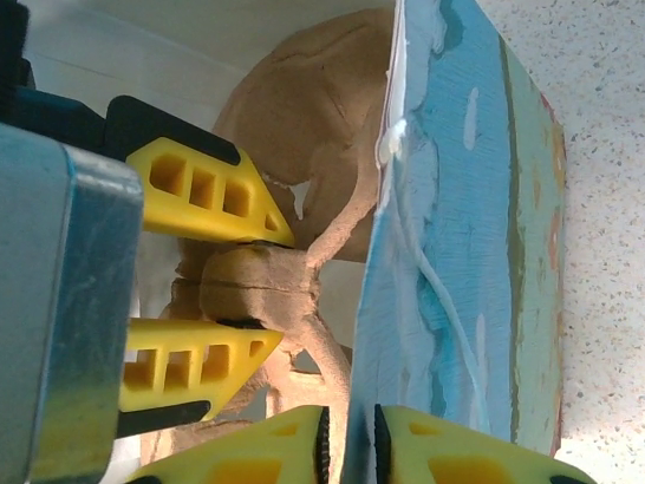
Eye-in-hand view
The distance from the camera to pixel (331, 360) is 0.12 metres.
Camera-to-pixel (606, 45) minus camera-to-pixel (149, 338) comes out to 0.19 metres.
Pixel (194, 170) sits 0.13 metres from the camera.
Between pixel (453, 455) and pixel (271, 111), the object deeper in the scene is pixel (271, 111).
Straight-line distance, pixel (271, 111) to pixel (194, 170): 0.07 metres.
